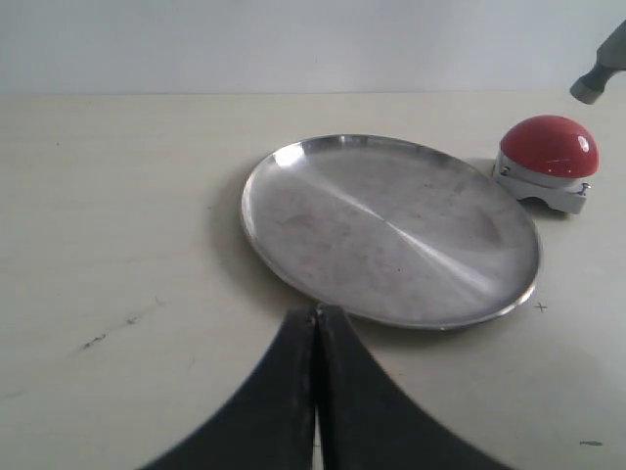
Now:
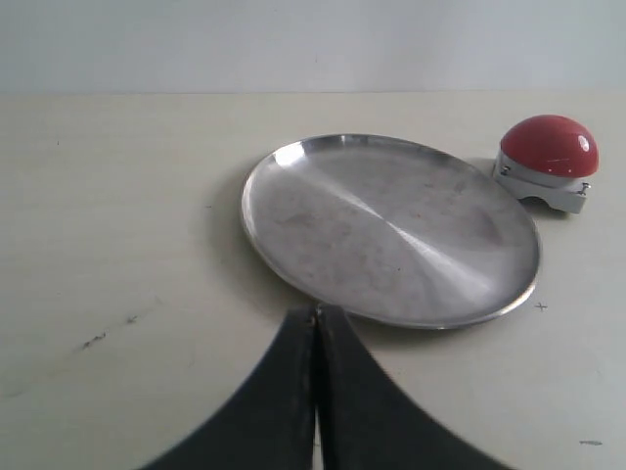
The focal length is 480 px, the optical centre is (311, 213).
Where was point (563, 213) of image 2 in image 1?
[563, 214]
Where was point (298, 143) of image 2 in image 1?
[298, 143]
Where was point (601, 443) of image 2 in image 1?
[601, 443]
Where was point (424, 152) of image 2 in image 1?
[424, 152]
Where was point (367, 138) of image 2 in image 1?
[366, 139]
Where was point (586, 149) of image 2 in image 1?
[586, 149]
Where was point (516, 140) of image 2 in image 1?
[516, 141]
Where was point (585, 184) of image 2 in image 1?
[585, 184]
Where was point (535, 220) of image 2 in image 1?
[535, 221]
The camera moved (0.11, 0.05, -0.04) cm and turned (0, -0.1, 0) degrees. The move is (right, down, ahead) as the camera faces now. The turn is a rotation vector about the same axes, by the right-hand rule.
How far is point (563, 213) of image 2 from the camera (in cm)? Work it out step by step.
Same point in image 1: (563, 214)
Lens distortion: small
Corrected for the turn = (563, 214) rotated by (0, 0.1, 0) degrees = (564, 214)
Shift in x = 564 − 563 = 1 px, too small to triangulate
Depth by eye ≈ 47.3 cm
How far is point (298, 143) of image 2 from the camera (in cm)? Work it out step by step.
Same point in image 1: (298, 143)
Lens distortion: small
Corrected for the turn = (298, 143) rotated by (0, 0.1, 0) degrees = (299, 143)
Shift in x = 299 − 298 = 1 px, too small to triangulate
Depth by eye ≈ 48.9 cm
